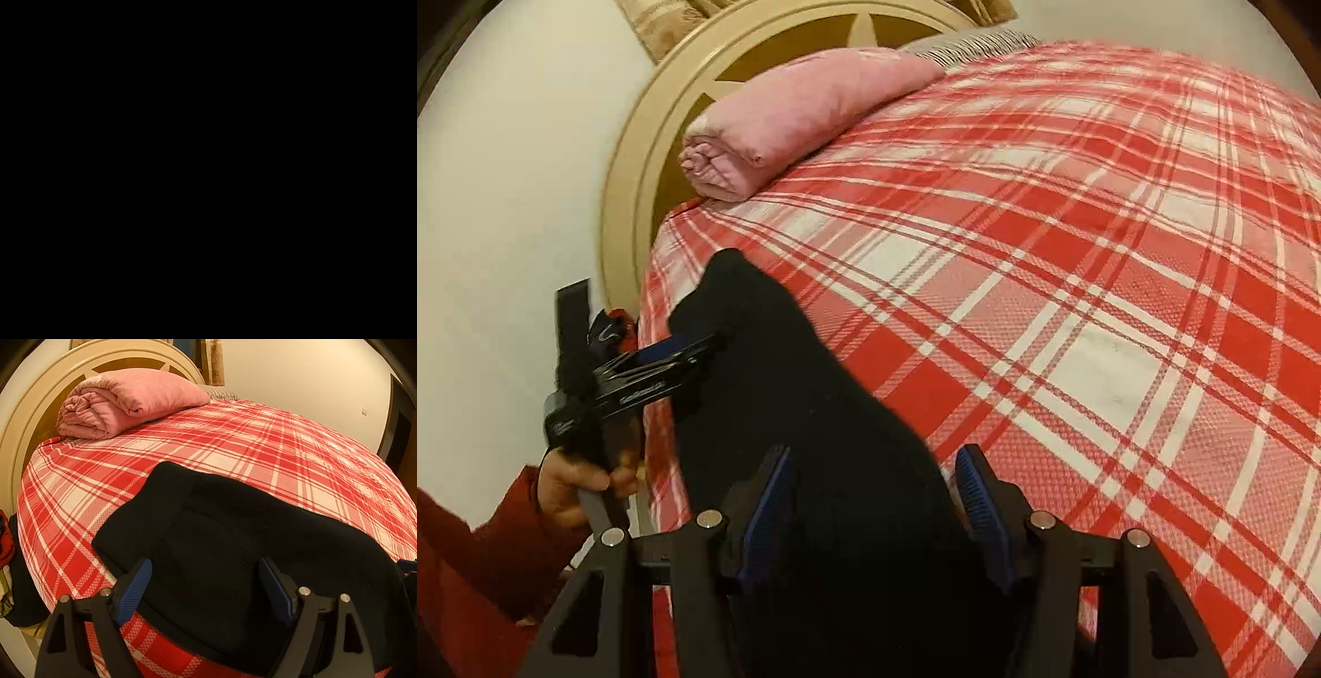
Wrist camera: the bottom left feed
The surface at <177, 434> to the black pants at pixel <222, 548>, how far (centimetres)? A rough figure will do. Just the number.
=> 27
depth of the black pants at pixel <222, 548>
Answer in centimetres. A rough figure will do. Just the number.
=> 11
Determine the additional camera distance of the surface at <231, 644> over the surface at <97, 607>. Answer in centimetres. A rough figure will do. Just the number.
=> 2
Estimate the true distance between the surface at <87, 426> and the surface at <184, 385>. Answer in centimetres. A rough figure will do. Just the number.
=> 33
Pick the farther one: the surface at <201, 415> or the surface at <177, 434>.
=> surface at <201, 415>
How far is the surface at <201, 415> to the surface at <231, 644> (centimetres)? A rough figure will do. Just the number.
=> 51
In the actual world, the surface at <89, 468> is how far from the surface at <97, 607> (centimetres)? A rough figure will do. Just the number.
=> 24
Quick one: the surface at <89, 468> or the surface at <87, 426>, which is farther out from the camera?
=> surface at <87, 426>
